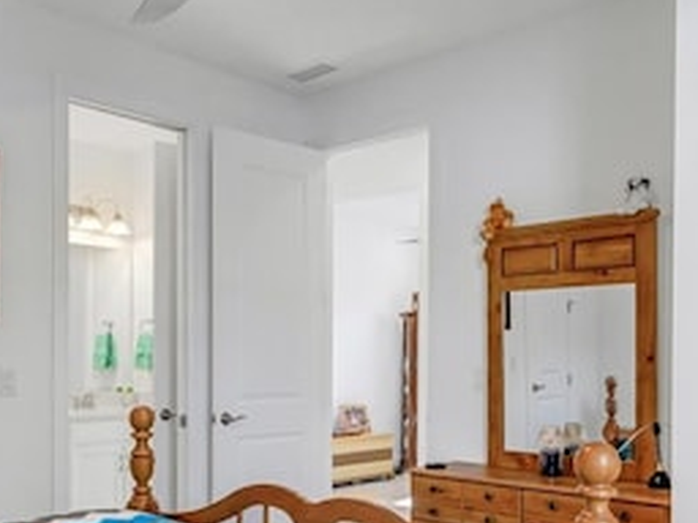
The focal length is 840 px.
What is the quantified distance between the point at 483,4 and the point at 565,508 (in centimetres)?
203

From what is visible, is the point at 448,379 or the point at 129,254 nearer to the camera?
the point at 448,379

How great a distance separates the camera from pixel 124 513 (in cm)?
232

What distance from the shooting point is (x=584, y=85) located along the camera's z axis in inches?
144

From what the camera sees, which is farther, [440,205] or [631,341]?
[440,205]

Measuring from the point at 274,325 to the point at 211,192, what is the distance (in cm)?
74

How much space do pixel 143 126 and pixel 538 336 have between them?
2.25 metres

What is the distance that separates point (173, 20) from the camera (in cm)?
367

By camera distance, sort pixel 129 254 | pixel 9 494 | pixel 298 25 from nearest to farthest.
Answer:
1. pixel 9 494
2. pixel 298 25
3. pixel 129 254

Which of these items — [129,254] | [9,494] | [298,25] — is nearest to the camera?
[9,494]

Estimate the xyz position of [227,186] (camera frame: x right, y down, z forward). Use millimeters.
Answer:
(-591, -348, 4046)

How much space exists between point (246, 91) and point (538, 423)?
86.7 inches

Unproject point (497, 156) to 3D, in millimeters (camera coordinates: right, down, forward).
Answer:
(658, -457, 3914)

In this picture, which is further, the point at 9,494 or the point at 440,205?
the point at 440,205

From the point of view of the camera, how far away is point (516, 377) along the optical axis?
3690 millimetres

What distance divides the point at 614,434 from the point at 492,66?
173 cm

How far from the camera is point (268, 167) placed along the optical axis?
4261mm

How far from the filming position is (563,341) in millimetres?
3581

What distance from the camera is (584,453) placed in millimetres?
1711

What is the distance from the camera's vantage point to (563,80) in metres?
3.74

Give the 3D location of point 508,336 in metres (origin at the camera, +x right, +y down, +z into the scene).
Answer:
(0.69, 0.34, 3.74)

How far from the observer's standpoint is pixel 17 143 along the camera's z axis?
11.0 ft

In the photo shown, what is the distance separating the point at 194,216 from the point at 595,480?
8.89 ft
